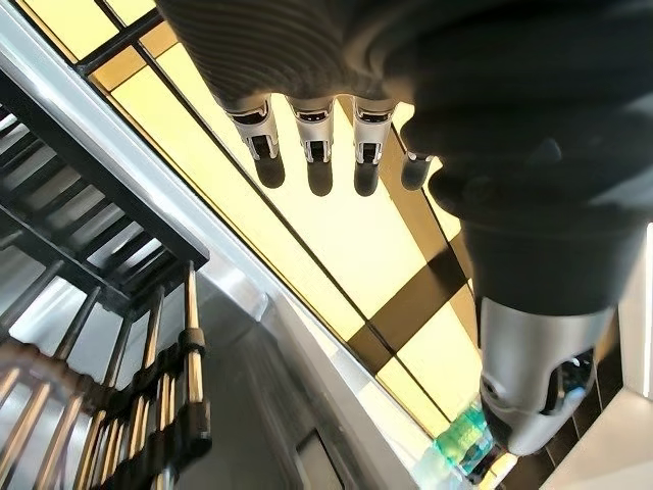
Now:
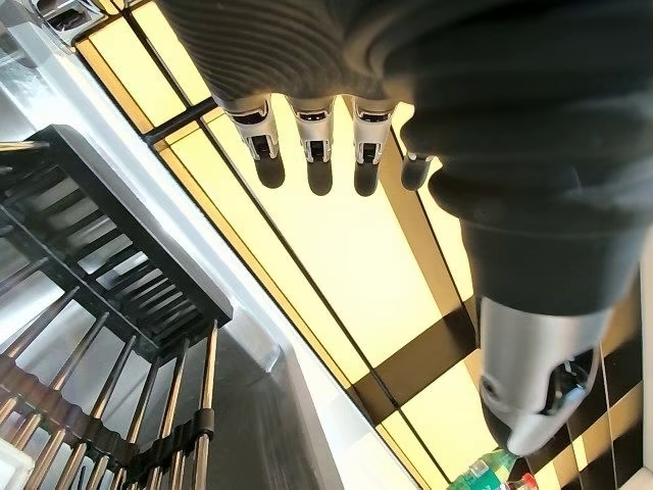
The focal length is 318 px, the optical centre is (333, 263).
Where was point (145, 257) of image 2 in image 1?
[101, 196]
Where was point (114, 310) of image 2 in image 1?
[69, 258]
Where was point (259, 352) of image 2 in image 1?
[246, 301]
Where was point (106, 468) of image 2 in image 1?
[80, 409]
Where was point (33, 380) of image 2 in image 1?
out of view
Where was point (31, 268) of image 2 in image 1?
out of view
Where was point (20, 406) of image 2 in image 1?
out of view
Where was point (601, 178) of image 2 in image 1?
on the gripper
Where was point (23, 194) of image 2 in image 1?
out of view
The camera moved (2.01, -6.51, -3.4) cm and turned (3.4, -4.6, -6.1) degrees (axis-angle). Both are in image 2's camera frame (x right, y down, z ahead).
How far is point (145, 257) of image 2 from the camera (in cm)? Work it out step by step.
In image 1: (101, 196)
Lens distortion: small
With the camera's turn undone = (101, 196) rotated by (-3.4, 4.6, 6.1) degrees = (147, 197)
Parallax in y = 197 - 257 = -60 px
Pixels from centre = 197 - 263 = -66 px
Depth = (focal length · move down - pixels from centre · move ahead) / parallax = (318 · (-6.51) - (-66) · (-3.4)) / (-60) = (-2070.18 - 224.4) / (-60) = -2294.58 / (-60) = 38.2 cm
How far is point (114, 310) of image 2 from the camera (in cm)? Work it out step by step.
In image 1: (69, 258)
Lens distortion: small
With the camera's turn undone = (69, 258) rotated by (-3.4, 4.6, 6.1) degrees = (111, 252)
Parallax in y = 252 - 310 = -58 px
Pixels from centre = 252 - 263 = -11 px
Depth = (focal length · move down - pixels from centre · move ahead) / parallax = (318 · (-6.51) - (-11) · (-3.4)) / (-58) = (-2070.18 - 37.4) / (-58) = -2107.58 / (-58) = 36.3 cm
